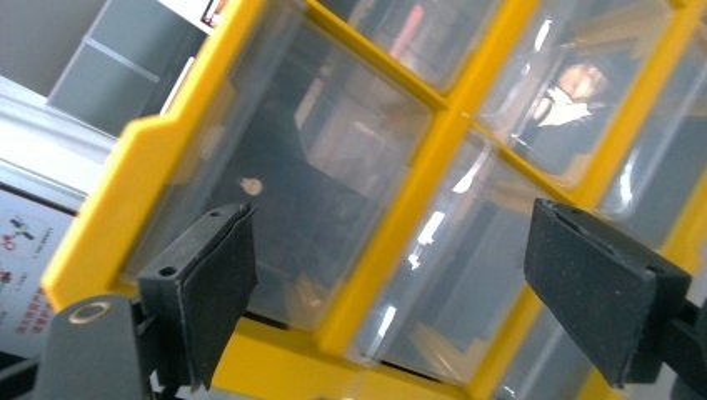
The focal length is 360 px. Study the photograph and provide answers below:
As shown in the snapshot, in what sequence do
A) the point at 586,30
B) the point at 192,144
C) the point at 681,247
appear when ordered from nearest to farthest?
the point at 192,144, the point at 586,30, the point at 681,247

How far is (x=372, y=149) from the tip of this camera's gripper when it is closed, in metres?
0.049

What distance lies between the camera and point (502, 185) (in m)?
0.179

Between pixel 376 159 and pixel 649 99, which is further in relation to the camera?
pixel 649 99

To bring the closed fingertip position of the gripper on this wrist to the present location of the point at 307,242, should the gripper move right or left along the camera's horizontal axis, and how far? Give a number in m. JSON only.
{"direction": "left", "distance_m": 0.029}

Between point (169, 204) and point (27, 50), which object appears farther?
point (27, 50)

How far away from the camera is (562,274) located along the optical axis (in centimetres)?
8.8

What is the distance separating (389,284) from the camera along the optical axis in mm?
159

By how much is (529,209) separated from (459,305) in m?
0.062

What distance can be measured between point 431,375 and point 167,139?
0.164 metres

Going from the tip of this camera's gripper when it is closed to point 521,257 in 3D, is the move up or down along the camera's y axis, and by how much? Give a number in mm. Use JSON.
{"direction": "down", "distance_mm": 23}

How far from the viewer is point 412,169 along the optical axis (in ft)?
0.514

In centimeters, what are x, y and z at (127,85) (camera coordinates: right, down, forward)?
(-102.0, -51.6, 161.8)

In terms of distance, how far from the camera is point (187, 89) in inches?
4.63

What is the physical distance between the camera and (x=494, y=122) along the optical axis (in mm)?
163

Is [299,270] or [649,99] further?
[649,99]

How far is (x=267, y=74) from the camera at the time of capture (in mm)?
127

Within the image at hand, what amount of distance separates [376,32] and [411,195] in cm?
6.8

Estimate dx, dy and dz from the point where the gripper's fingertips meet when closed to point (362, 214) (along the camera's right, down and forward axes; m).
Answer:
(-0.006, -0.001, 0.042)

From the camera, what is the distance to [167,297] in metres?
0.063

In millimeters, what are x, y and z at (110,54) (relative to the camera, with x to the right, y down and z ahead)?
(-1070, -644, 1578)

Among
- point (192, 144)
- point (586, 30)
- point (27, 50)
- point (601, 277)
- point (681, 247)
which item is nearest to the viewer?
point (601, 277)

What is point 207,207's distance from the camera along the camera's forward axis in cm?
12.3

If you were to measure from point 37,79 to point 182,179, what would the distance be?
9.089ft

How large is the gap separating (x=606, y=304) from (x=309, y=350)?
0.111 metres

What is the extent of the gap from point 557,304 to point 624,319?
22 mm

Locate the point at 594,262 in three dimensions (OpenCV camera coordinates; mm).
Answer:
(52, 13, 77)
